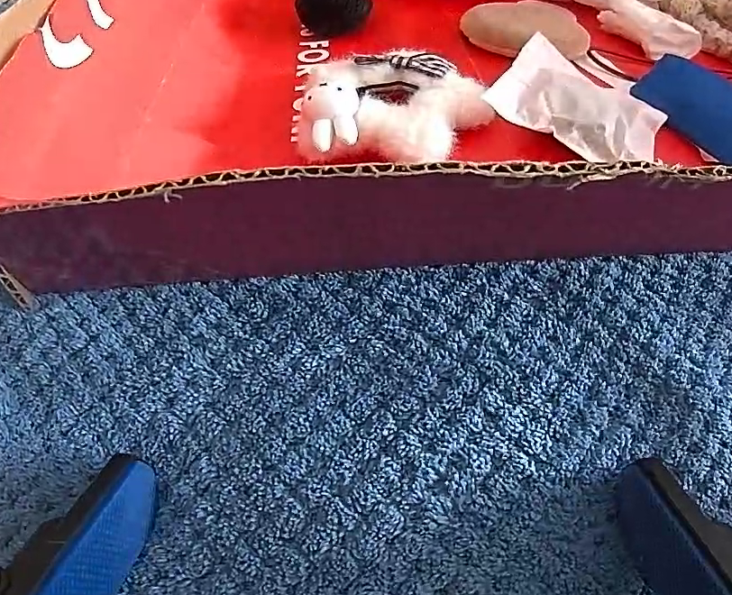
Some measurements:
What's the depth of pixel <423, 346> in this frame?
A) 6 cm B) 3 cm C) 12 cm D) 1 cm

C

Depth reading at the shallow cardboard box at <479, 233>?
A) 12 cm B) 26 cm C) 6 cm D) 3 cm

A

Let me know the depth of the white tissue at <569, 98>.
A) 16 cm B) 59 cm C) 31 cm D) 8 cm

A

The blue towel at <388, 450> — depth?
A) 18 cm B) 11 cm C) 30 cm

B

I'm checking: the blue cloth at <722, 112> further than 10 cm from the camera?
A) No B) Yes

B

